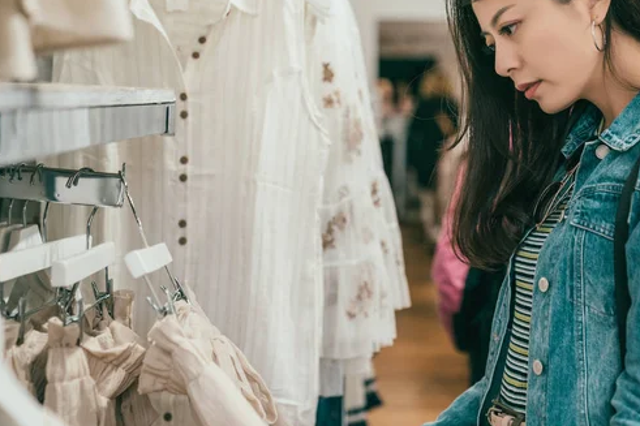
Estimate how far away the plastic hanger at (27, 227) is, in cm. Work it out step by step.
Edges: (28, 201), (20, 249)
Real size ≈ 7.2 cm
Size in pixels = √((28 − 20)² + (249 − 201)²) = 49 px
Focal length ≈ 730 px
Depth = focal length × real size ÷ size in pixels = 730 × 7.2 ÷ 49 = 107.3 cm
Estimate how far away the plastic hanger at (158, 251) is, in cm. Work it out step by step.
Edges: (120, 170), (186, 303)
Real size ≈ 20.4 cm
Size in pixels = √((186 − 120)² + (303 − 170)²) = 148 px
Depth = focal length × real size ÷ size in pixels = 730 × 20.4 ÷ 148 = 100.6 cm
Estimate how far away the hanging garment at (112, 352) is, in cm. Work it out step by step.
Edges: (129, 291), (108, 402)
Real size ≈ 15.4 cm
Size in pixels = √((129 − 108)² + (402 − 291)²) = 113 px
Depth = focal length × real size ÷ size in pixels = 730 × 15.4 ÷ 113 = 99.5 cm
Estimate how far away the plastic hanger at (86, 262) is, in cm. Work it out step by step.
Edges: (49, 279), (115, 252)
Real size ≈ 8.9 cm
Size in pixels = √((115 − 49)² + (279 − 252)²) = 71 px
Depth = focal length × real size ÷ size in pixels = 730 × 8.9 ÷ 71 = 91.5 cm
